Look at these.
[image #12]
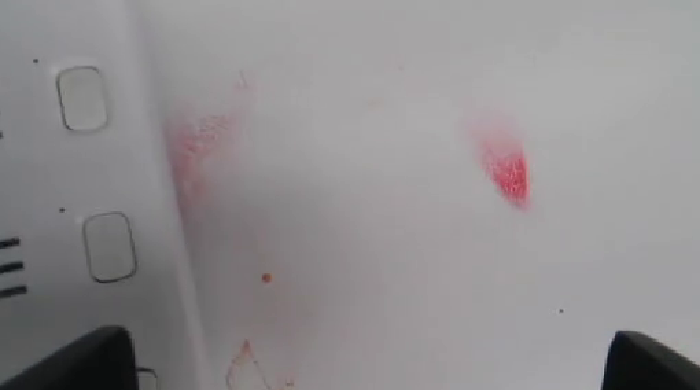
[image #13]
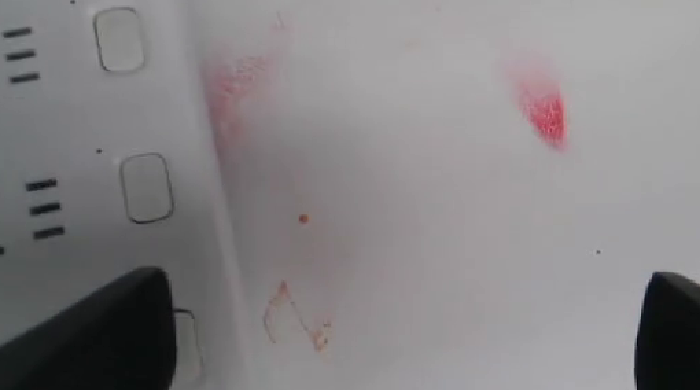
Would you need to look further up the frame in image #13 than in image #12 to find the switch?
yes
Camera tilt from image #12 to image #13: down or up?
down
